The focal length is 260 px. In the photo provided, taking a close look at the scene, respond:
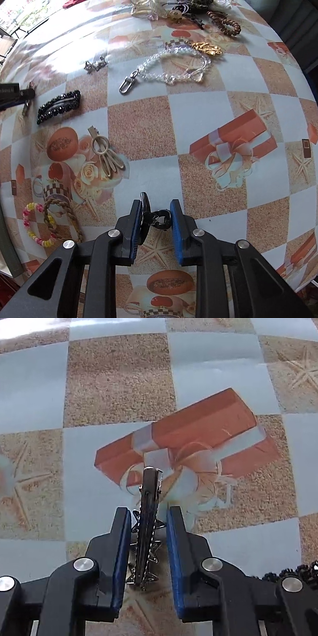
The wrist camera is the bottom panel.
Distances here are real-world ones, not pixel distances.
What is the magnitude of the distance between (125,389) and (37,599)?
12.1cm

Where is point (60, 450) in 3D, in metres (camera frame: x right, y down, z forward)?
(-0.056, -0.014, 0.139)

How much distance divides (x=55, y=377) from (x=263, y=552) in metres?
0.16

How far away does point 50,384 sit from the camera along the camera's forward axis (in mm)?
145

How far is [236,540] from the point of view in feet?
0.44

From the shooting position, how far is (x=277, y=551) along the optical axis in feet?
0.44

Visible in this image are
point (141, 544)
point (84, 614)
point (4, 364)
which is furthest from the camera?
point (4, 364)

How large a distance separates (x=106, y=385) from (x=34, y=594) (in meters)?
0.12

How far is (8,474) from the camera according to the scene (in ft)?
0.45

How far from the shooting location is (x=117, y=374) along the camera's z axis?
14.8 cm

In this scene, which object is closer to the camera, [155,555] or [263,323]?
[155,555]

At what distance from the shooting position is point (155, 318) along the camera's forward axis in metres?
0.15

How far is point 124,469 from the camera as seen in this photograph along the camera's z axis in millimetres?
139

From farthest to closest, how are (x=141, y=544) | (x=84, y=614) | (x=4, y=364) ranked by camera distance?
1. (x=4, y=364)
2. (x=141, y=544)
3. (x=84, y=614)

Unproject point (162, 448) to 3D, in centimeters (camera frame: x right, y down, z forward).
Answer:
(0.2, -1.5, 14.2)

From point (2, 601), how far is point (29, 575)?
80 mm

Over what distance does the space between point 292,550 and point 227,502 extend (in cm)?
5.1

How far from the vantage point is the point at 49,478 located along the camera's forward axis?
0.448ft

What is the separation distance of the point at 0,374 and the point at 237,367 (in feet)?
0.53

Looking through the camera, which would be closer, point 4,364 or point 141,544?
point 141,544

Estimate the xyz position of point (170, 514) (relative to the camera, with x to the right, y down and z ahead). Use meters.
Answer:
(0.005, 0.016, 0.113)

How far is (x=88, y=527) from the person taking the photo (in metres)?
0.13
